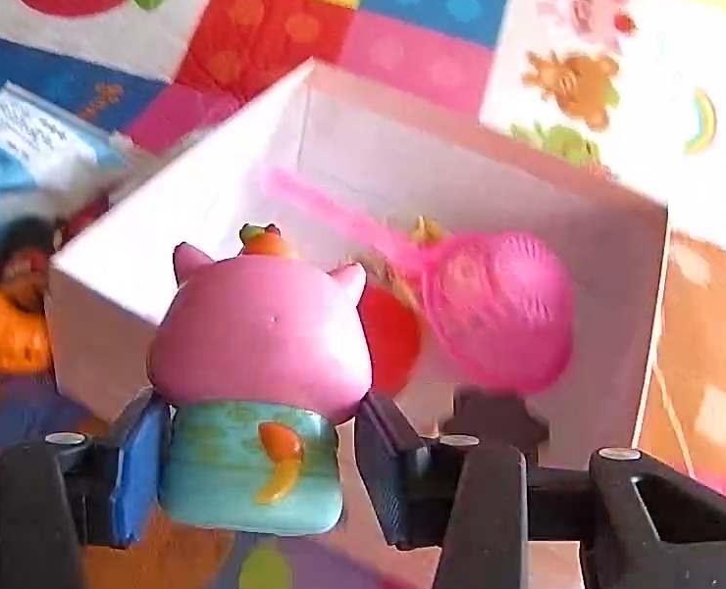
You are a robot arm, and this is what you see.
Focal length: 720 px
what depth is the spot at (301, 494) at
Report lengths in m. Just the number. Answer: 0.116
How long would a straight line from the spot at (228, 129) to the spot at (703, 318) be in m? Just the number. Answer: 0.282
Which one is less deep in the scene, the spot at (540, 195) or the spot at (106, 507)? Answer: spot at (106, 507)
The spot at (438, 163) is further than the spot at (637, 408) by how much in m? Just the number. Answer: 0.131
closest to cam between the spot at (703, 318) and the spot at (228, 129)? Answer: spot at (228, 129)
